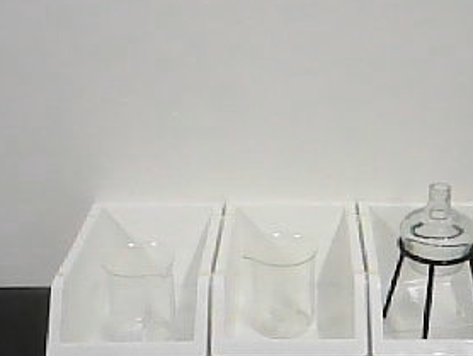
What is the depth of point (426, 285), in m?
1.020
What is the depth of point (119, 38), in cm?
92.0
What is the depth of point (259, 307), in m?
0.987
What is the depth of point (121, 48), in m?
0.923
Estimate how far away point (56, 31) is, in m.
0.920
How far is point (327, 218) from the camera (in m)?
1.001
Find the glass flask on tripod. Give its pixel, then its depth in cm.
(436, 241), 88.8 cm
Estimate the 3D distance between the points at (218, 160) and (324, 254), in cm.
17.0
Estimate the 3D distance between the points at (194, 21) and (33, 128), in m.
0.228
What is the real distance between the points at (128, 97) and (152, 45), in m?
0.067
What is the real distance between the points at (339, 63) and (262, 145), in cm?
13.1
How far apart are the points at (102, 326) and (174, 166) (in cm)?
20.2
